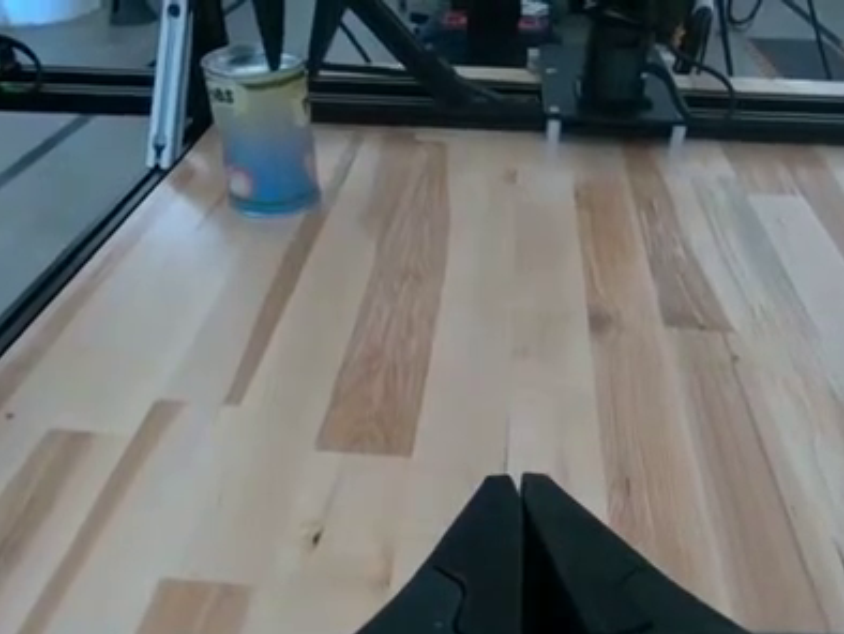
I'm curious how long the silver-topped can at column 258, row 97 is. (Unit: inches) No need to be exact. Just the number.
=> 4
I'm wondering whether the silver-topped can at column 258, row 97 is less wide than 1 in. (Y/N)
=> N.
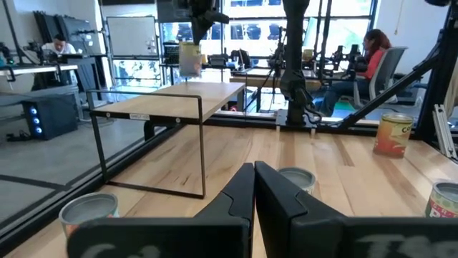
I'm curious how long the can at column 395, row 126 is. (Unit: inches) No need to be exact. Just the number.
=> 4
